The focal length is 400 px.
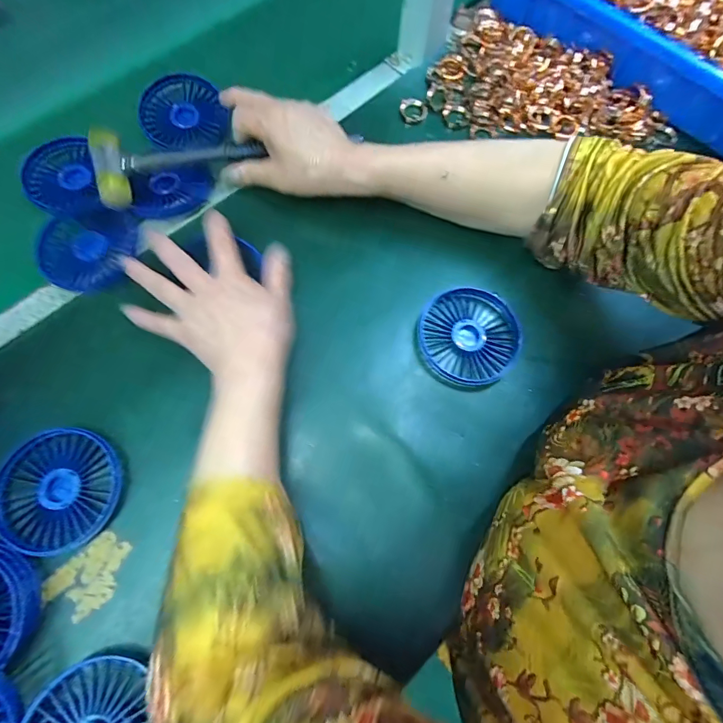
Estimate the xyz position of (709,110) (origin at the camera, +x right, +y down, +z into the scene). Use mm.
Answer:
(348, -251, 399)

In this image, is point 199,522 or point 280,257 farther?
point 280,257

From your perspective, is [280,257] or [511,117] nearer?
[280,257]

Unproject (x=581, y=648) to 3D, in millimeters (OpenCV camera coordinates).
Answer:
(96, 125, 174)

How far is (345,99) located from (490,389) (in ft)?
1.148

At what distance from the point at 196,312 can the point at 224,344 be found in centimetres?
4.3

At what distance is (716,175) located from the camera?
0.754 feet

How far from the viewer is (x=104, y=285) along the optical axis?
1.137ft

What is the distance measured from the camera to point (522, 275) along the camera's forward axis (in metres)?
0.367

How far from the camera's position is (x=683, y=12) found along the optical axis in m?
0.382

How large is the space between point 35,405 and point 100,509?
0.105 metres

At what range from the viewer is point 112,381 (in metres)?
0.335

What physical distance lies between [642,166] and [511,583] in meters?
0.275

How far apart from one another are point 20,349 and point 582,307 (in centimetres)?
49.1

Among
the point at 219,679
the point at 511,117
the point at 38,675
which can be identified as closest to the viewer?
the point at 219,679

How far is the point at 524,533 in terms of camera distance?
232 mm

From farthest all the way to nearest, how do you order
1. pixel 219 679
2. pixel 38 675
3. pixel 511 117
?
1. pixel 511 117
2. pixel 38 675
3. pixel 219 679

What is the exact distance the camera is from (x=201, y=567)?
8.68 inches

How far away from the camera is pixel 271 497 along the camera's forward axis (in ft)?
0.848

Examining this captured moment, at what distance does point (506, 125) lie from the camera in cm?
41.5

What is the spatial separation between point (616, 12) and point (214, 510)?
57.6cm

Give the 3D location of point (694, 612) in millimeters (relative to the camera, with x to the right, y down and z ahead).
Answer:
(124, 93, 148)

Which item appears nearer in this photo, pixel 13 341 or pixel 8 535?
pixel 8 535
